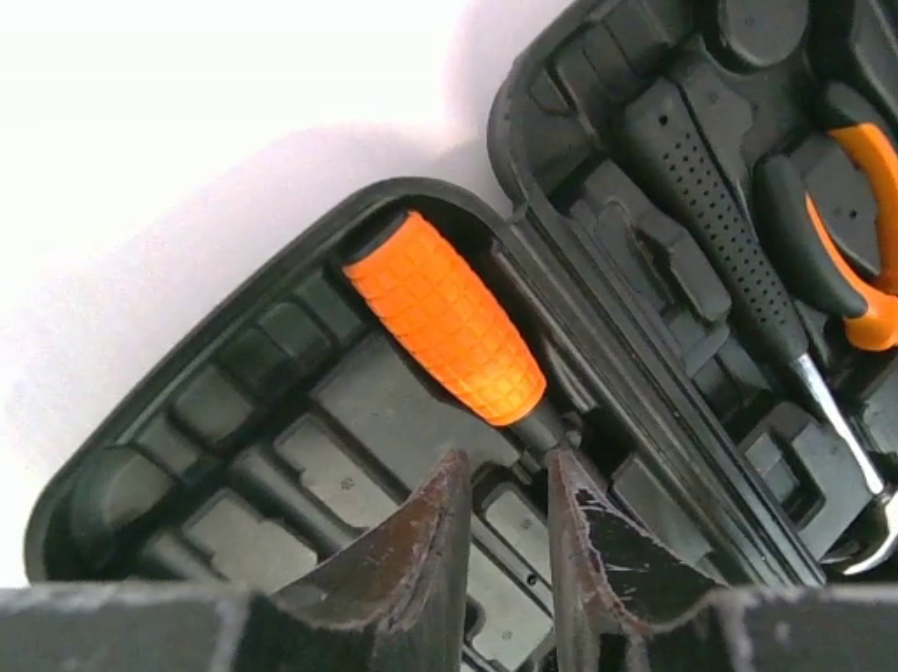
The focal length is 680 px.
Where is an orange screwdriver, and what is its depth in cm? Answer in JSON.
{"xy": [443, 317], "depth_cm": 17.5}
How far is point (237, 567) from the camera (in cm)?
17.5
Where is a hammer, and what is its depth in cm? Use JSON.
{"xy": [718, 210], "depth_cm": 21.5}
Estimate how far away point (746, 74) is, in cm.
21.7
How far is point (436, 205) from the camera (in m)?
0.173
